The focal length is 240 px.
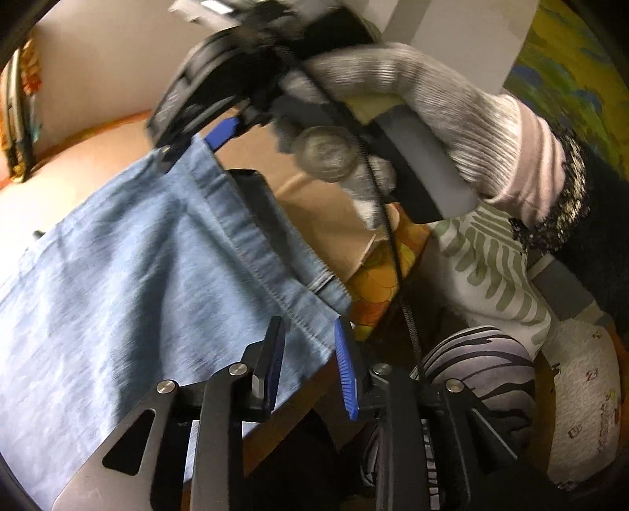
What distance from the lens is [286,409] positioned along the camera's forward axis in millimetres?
143

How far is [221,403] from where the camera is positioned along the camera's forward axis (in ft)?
0.197

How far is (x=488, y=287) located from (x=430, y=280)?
4.33 inches

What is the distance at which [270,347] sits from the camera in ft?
0.311

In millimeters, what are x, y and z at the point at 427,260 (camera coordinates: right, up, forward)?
(189, -1, 362)

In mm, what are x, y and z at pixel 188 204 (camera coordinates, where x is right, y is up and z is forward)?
(-95, 43, 167)

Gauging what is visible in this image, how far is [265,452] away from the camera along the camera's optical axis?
0.119 m

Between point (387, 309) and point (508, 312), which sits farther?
point (508, 312)

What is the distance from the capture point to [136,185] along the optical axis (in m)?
0.156

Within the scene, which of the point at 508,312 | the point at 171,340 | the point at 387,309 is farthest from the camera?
the point at 508,312

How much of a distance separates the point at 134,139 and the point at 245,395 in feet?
1.391

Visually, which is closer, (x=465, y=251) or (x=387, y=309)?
(x=387, y=309)

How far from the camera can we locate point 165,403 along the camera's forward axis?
5.7 cm

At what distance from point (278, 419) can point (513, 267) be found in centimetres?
59.7

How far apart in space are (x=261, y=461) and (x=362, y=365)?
0.130 meters

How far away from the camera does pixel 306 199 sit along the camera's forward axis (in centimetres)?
29.0

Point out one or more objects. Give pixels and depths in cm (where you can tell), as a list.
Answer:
- light blue pants (129, 283)
- tan-covered bed (314, 204): 28.8 cm

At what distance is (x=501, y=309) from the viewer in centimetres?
31.0
